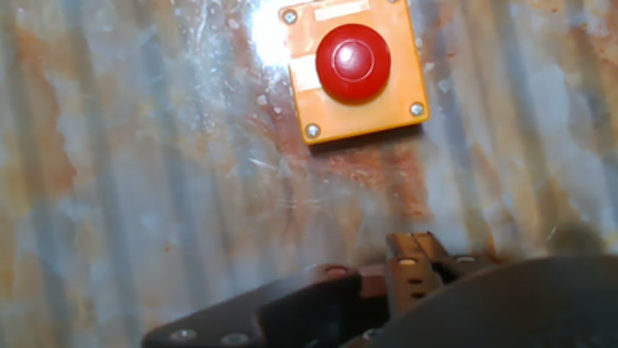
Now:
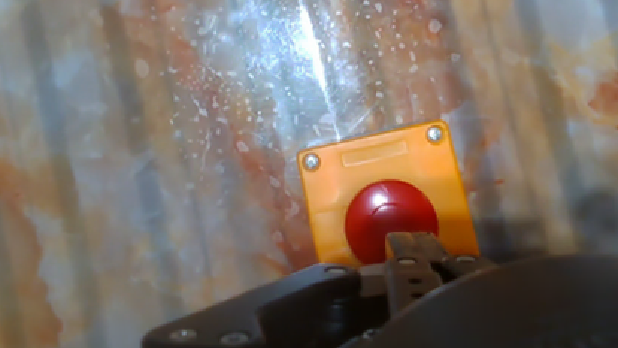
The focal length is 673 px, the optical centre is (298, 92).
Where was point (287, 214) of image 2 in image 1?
[270, 81]
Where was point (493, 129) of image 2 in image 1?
[447, 10]
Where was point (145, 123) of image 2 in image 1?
[150, 2]
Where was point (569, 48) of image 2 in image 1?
out of view
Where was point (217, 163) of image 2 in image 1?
[211, 37]
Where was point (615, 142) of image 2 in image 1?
[551, 22]
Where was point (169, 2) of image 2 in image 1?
out of view
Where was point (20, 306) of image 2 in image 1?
[40, 156]
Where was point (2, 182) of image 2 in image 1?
[26, 51]
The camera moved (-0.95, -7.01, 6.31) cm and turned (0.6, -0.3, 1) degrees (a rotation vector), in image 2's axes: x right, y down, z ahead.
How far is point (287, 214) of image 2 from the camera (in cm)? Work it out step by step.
In image 1: (270, 81)
Lens distortion: small
Without the rotation = (270, 81) rotated by (-0.6, 0.3, -1) degrees = (273, 89)
Parallax in y = 89 - 214 = -125 px
Pixels from centre = 89 - 92 = -3 px
Depth = (focal length · move down - pixels from centre · move ahead) / parallax = (673 · (-7.01) - (-3) · 6.31) / (-125) = (-4717.73 - (-18.93)) / (-125) = -4698.8 / (-125) = 37.6 cm
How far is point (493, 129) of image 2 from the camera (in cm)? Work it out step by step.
In image 1: (447, 10)
Lens distortion: small
Without the rotation = (447, 10) rotated by (-0.6, 0.3, -1) degrees = (449, 14)
Parallax in y = 14 - 129 = -115 px
Pixels from centre = 14 - 92 = -78 px
Depth = (focal length · move down - pixels from centre · move ahead) / parallax = (673 · (-7.01) - (-78) · 6.31) / (-115) = (-4717.73 - (-492.18)) / (-115) = -4225.55 / (-115) = 36.7 cm
